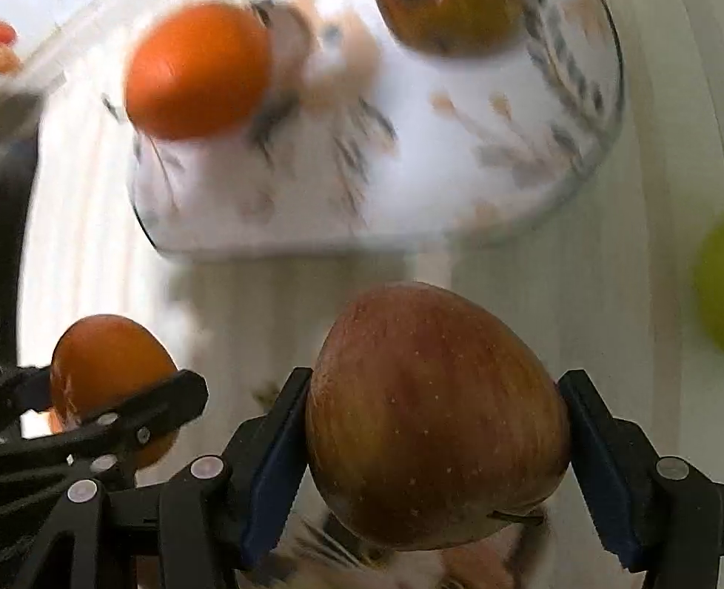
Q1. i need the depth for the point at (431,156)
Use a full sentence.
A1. The camera sees the point at (431,156) at a depth of 19.1cm.

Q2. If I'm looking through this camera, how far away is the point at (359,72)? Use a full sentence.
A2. Relative to the camera, the point at (359,72) sits at a depth of 21.3cm.

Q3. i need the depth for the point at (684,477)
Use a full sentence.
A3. Seen from the camera, the point at (684,477) lies at a depth of 6.1cm.

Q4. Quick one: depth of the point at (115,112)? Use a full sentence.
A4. The range from the camera to the point at (115,112) is 33.0cm.

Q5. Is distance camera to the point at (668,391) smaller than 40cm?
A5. yes

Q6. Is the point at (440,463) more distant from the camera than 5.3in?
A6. no

